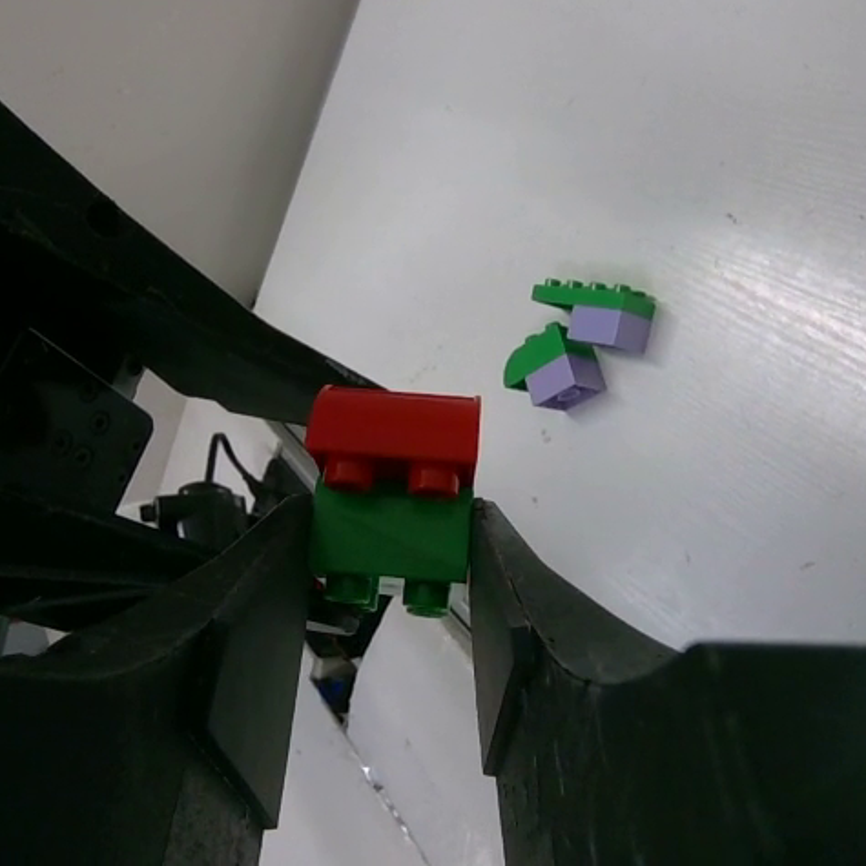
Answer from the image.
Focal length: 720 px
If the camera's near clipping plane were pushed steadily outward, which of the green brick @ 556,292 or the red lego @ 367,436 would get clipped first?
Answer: the red lego
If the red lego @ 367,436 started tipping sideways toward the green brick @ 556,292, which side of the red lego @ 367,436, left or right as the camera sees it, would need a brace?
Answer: right
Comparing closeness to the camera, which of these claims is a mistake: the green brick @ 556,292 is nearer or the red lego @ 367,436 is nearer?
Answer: the green brick is nearer
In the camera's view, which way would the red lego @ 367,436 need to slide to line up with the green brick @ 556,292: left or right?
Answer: right
